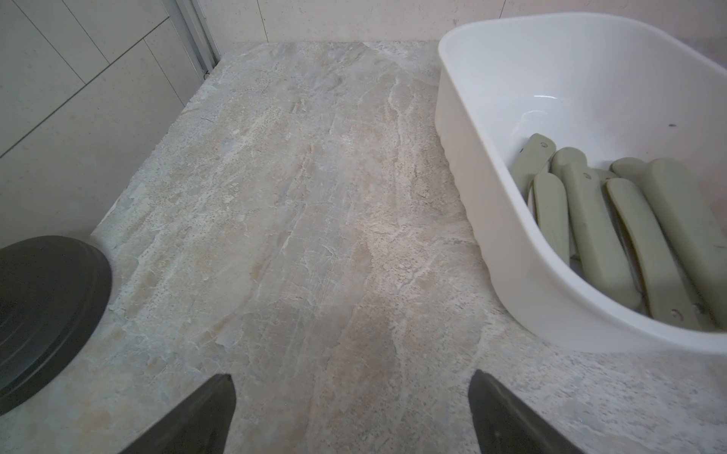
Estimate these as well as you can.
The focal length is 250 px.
do i go right to grab the black round stand at pixel x=54, y=270? (Y/N) Answer: N
How far off is the black round stand at pixel x=54, y=270 from whoever took this picture? Answer: 16.3 centimeters.
